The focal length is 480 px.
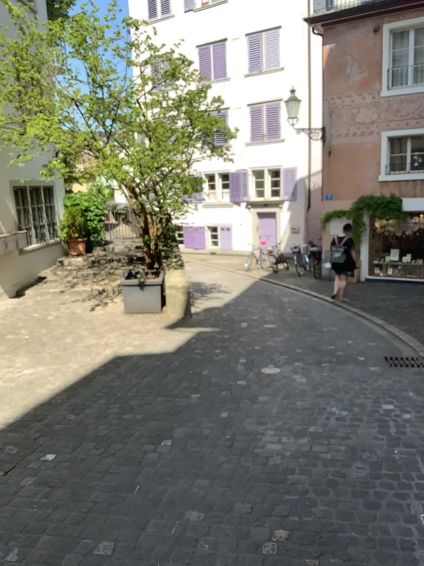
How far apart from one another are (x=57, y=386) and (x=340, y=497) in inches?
117

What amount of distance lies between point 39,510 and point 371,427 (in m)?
2.25

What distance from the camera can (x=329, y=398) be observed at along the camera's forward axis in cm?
402

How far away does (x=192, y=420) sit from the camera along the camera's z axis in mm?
3668

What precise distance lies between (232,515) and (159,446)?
93 centimetres

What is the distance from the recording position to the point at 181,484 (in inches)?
109

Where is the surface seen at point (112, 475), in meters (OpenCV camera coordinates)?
(-0.61, 1.18, 2.89)

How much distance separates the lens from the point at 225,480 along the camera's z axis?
2787 mm

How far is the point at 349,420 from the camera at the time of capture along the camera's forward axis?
355 cm

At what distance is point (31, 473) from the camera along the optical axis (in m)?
2.97

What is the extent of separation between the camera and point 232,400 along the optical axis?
4.06 metres

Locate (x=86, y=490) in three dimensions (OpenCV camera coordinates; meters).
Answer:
(-0.73, 1.20, 2.73)

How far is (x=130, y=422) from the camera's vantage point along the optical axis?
3670mm

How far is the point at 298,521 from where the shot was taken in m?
2.35

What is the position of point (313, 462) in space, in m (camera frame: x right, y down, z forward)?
(0.62, 1.12, 2.94)
